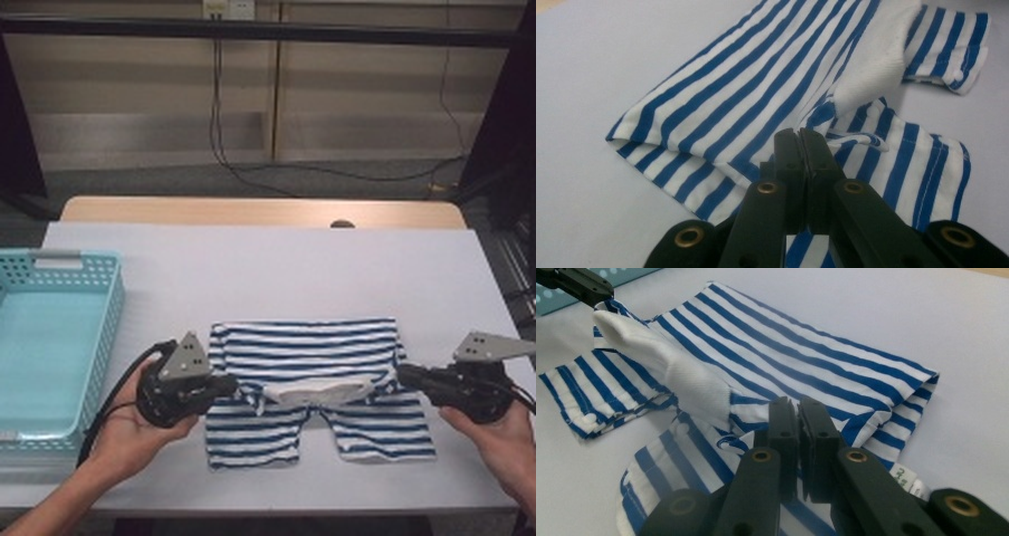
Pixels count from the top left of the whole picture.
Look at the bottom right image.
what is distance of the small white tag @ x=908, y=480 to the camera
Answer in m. 0.142 m
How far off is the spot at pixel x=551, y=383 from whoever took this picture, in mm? 241 mm
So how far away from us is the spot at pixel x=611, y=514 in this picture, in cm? 15.4 cm
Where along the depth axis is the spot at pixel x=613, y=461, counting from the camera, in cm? 17.8 cm
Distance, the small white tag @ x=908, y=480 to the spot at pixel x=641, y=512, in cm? 15.8 cm
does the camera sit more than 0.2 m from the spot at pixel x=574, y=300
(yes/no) yes
